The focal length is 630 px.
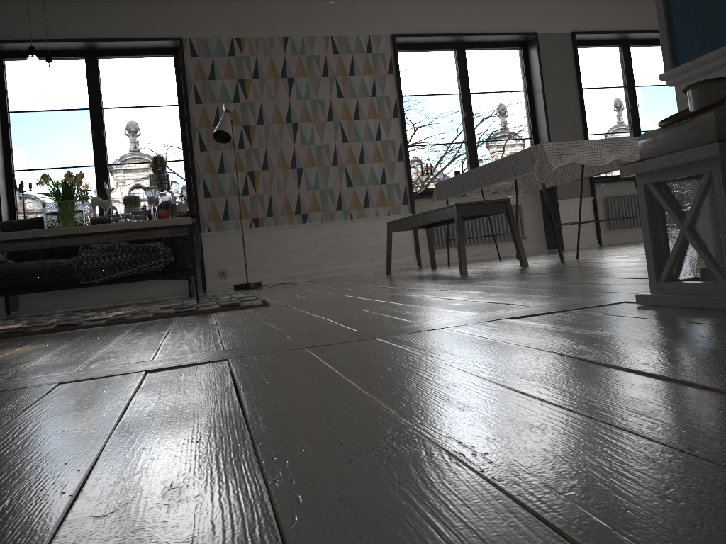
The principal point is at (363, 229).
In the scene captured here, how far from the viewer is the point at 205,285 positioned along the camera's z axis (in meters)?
6.34

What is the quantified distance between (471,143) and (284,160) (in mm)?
2265

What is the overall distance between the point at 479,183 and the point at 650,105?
148ft

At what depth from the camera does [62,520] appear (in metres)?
0.50

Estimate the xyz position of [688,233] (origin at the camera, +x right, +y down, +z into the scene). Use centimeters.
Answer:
(68, 1, 131)

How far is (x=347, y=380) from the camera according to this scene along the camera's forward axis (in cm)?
95

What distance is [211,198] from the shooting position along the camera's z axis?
6.43 metres

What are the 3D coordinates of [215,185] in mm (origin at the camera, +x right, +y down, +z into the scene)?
(-1514, -453, 6454)

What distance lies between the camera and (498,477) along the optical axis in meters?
0.48

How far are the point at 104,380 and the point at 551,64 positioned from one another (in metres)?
7.29

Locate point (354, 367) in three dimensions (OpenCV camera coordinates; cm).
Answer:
(-1, 23, 103)

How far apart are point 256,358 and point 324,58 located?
598cm

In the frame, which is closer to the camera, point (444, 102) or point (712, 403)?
point (712, 403)

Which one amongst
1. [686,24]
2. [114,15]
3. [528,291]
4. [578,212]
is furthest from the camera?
[578,212]

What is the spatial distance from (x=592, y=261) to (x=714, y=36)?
2.35 m

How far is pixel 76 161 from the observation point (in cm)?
3496

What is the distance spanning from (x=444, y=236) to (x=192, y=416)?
661 centimetres

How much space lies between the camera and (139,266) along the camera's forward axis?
4544mm

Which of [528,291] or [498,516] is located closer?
[498,516]

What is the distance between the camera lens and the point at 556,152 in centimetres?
405

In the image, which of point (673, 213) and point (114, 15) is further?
point (114, 15)

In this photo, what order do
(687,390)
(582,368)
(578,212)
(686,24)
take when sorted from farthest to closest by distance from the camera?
(578,212) → (686,24) → (582,368) → (687,390)

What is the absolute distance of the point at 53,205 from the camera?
3.58m
